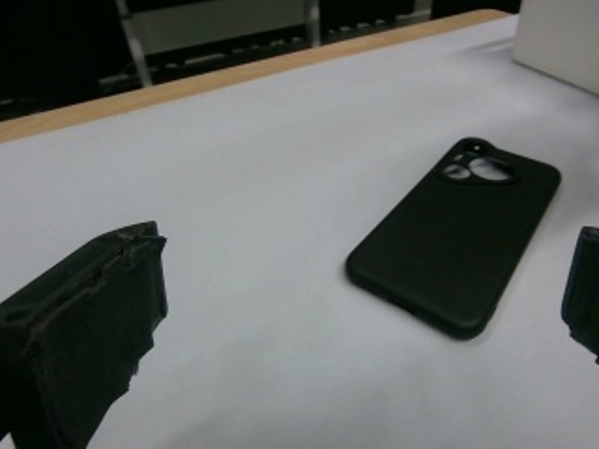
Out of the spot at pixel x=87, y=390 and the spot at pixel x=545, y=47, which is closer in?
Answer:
The spot at pixel x=87, y=390
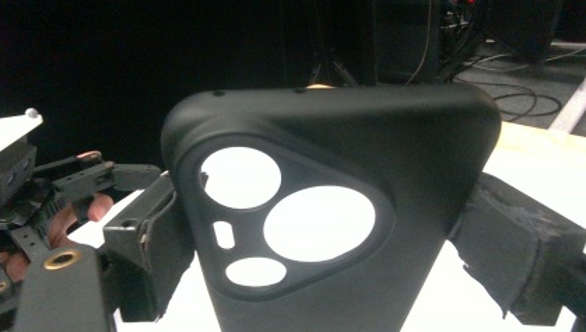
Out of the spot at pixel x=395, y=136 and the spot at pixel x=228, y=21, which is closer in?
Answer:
The spot at pixel x=395, y=136
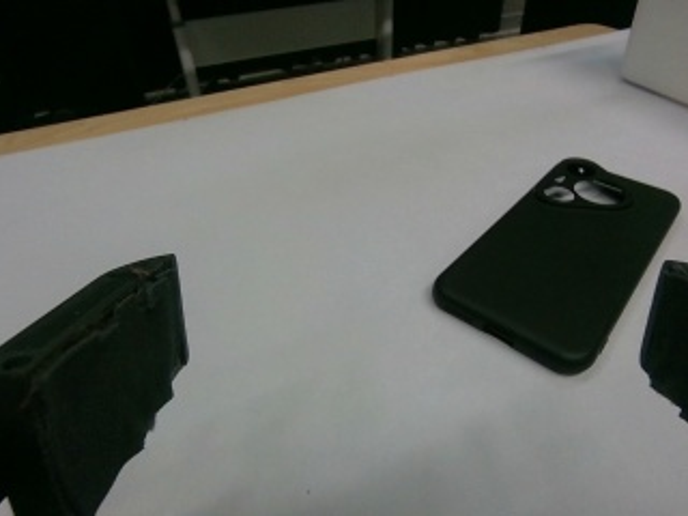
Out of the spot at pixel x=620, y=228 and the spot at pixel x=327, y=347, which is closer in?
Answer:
The spot at pixel x=327, y=347
